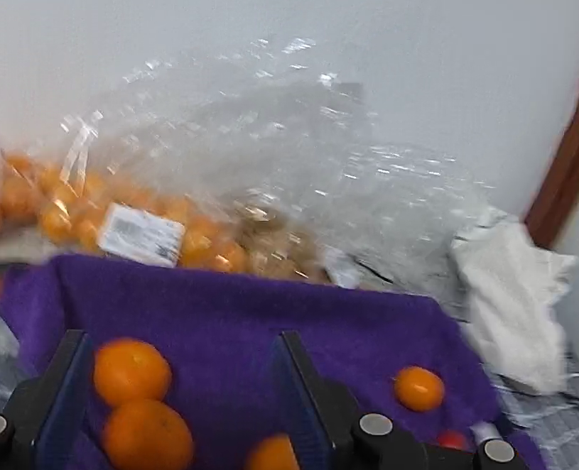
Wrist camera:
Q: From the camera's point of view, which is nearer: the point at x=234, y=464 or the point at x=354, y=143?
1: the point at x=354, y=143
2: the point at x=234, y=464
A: 2: the point at x=234, y=464
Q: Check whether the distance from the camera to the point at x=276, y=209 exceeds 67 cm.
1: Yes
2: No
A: 2: No
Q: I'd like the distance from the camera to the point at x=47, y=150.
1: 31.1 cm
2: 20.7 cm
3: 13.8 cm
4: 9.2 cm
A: 1: 31.1 cm
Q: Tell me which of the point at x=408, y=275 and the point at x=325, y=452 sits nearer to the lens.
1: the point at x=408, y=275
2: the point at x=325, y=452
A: 2: the point at x=325, y=452
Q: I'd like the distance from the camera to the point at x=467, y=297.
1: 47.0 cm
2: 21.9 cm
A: 1: 47.0 cm
